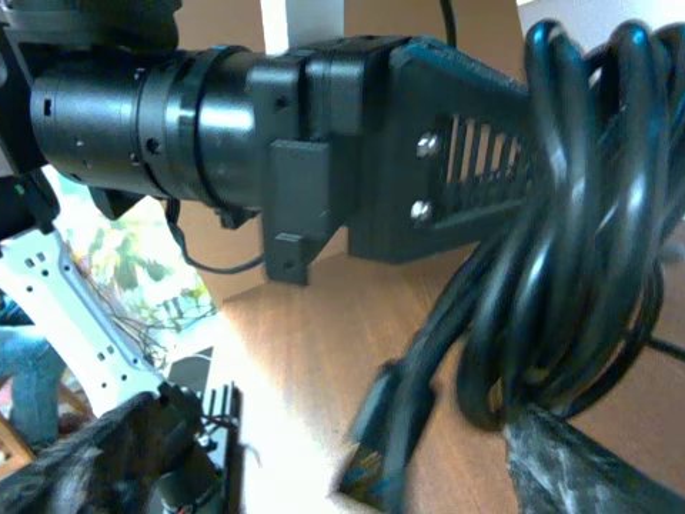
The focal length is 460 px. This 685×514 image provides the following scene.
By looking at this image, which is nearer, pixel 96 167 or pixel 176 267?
pixel 96 167

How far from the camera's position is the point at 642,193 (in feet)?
0.283

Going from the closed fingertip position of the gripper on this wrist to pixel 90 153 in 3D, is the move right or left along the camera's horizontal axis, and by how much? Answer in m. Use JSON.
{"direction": "left", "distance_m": 0.087}

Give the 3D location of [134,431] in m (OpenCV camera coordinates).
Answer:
(-0.036, 0.030, 0.079)

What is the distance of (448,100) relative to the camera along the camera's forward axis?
0.424 ft

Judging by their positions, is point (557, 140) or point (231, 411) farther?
point (231, 411)

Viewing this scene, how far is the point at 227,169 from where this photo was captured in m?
0.149

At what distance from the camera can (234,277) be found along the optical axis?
1.046 meters

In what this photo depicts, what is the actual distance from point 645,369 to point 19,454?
6.272 feet

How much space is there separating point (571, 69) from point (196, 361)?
2.608m

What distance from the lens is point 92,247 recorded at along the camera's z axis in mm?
2535

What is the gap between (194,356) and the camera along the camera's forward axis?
2540 millimetres

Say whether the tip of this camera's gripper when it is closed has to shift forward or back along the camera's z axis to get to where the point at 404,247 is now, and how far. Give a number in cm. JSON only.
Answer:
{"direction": "forward", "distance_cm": 5.5}

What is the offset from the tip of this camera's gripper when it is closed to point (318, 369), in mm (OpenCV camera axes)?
(-35, 136, 610)

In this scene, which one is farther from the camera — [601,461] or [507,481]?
[507,481]

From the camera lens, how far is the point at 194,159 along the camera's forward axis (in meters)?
0.148

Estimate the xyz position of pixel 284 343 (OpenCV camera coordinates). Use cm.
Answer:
(-10.0, 14.9, 80.1)

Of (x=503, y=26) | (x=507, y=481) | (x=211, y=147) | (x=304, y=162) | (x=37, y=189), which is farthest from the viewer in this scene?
(x=503, y=26)

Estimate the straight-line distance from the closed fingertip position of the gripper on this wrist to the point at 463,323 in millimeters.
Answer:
35

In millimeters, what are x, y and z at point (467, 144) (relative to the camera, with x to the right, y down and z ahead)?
(40, -36, 147)

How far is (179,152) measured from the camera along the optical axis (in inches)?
5.81

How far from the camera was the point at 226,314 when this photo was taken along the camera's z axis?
98.0cm

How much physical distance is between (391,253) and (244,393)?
62.7 cm

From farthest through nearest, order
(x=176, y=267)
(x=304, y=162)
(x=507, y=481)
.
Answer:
1. (x=176, y=267)
2. (x=507, y=481)
3. (x=304, y=162)

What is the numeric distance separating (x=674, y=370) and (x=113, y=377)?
571 mm

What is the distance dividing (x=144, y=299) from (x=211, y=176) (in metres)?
2.767

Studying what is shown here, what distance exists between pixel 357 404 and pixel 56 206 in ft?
1.360
